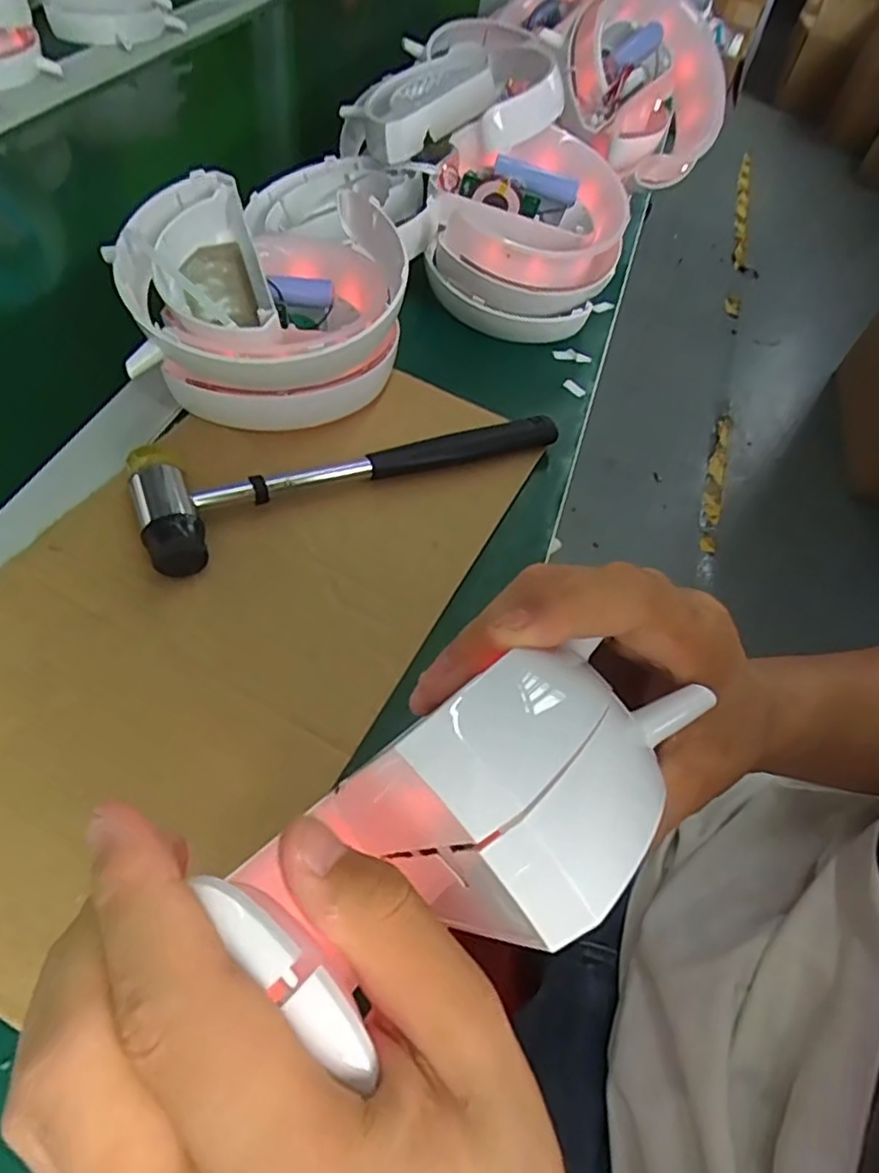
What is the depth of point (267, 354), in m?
0.365
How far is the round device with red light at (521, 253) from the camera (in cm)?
50.1
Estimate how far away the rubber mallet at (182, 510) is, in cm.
38.5
